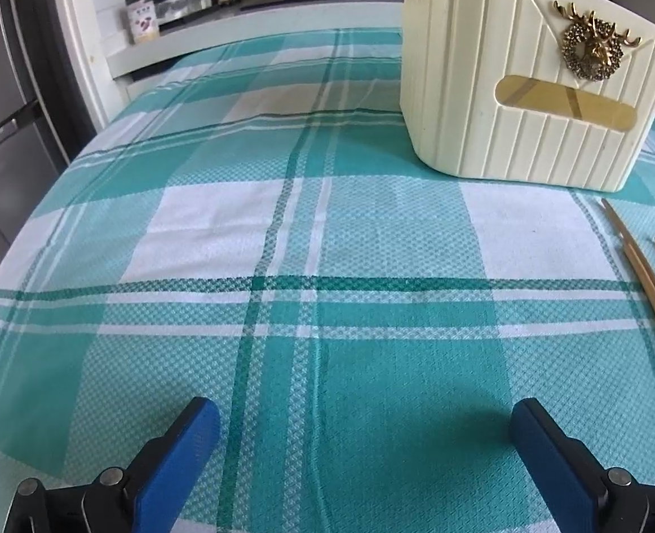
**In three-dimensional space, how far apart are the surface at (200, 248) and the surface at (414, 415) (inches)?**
approximately 4.9 in

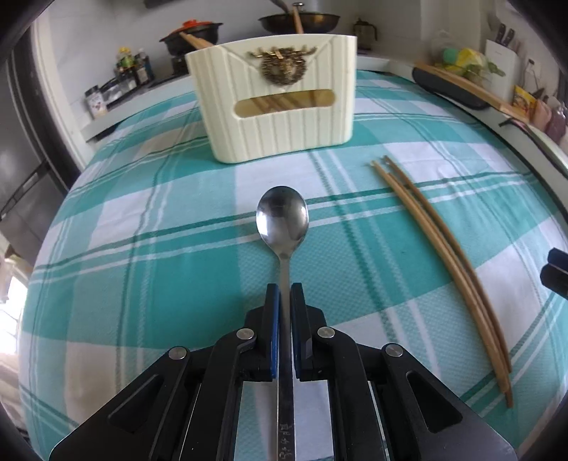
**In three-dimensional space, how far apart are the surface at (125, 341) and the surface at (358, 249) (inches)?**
approximately 6.9 in

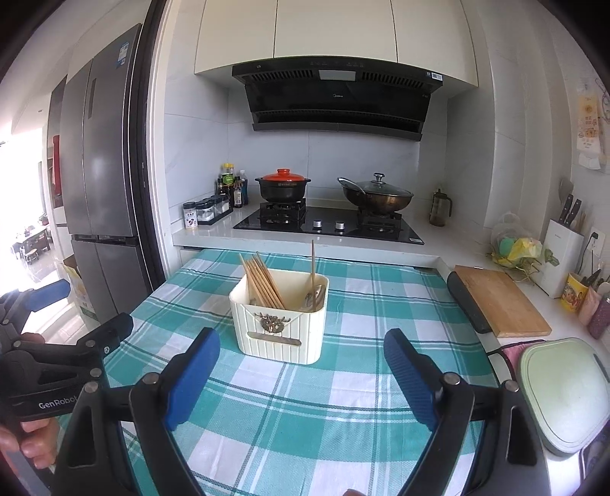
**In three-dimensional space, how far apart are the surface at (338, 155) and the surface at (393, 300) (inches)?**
approximately 35.1 in

